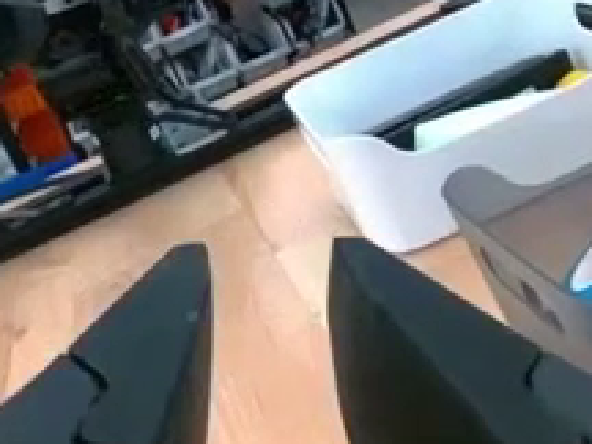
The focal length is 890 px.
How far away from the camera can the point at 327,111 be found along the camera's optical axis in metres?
0.60

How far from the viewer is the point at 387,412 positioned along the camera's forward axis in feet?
0.28

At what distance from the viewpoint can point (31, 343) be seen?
23.37 inches

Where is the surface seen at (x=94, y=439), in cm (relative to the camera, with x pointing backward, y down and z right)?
(-6.1, 1.5, -1.4)

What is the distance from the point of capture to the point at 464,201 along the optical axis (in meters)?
0.40

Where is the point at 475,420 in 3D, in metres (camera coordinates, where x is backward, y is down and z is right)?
(-0.068, 0.014, 0.012)

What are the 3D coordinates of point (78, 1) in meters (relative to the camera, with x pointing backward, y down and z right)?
(-0.580, -0.151, -0.150)

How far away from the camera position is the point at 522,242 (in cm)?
41.5

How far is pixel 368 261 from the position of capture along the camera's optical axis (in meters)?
0.10

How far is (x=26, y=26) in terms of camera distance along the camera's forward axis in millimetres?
536

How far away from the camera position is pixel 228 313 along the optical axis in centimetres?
53.3

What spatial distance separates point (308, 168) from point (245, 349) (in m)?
0.22

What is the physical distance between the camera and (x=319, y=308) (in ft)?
1.66
